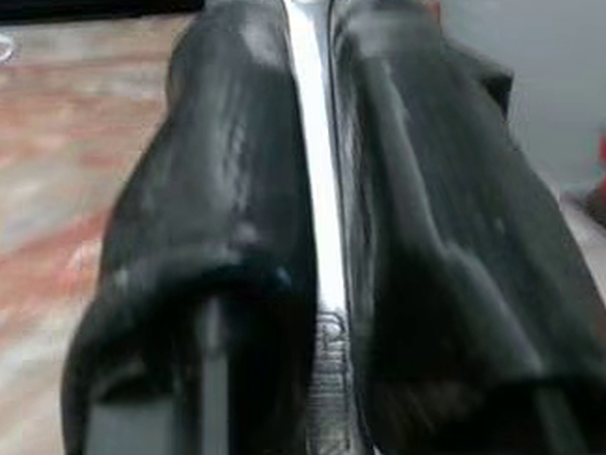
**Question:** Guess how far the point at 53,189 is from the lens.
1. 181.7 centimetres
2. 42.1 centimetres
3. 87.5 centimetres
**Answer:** 2

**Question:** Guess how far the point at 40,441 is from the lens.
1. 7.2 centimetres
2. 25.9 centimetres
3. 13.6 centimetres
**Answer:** 2

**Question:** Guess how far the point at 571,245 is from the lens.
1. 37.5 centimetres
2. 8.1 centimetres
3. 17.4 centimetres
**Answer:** 2

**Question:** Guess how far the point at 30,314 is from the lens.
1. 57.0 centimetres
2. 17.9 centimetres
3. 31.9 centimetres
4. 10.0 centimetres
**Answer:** 3

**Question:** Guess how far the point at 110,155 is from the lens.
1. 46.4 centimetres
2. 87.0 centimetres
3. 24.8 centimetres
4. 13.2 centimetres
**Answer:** 1

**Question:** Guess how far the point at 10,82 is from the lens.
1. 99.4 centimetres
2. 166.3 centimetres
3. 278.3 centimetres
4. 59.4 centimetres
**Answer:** 4

